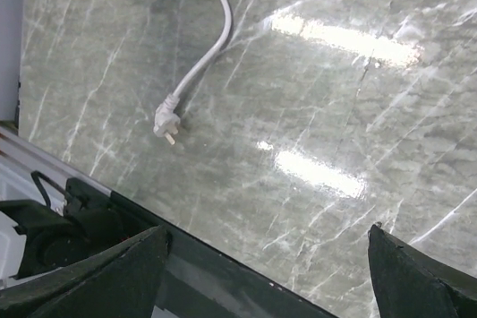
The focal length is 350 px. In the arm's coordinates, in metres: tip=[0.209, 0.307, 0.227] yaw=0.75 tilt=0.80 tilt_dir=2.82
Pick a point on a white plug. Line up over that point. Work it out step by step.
White plug: pixel (166, 122)
Going straight down, the gripper lands at: (373, 174)
Gap right in the picture ≈ -0.230 m
Gap up in the picture ≈ 0.050 m
Picture right, in the arm's axes = (cos(yaw), sin(yaw)) = (cos(0.75), sin(0.75)) = (0.732, 0.682)
Picture up, in the arm's axes = (-sin(yaw), cos(yaw)) = (-0.682, 0.732)
Move = gap right * picture right + gap up * picture up = -0.230 * (0.732, 0.682) + 0.050 * (-0.682, 0.732) = (-0.202, -0.120) m
Goal = tip + move = (0.209, 0.307) + (-0.202, -0.120) = (0.007, 0.187) m
Distance to move = sqrt((-0.202)^2 + (-0.120)^2) = 0.235 m
Lined up before the move (within 0.02 m)? 0.235 >= 0.02, so no
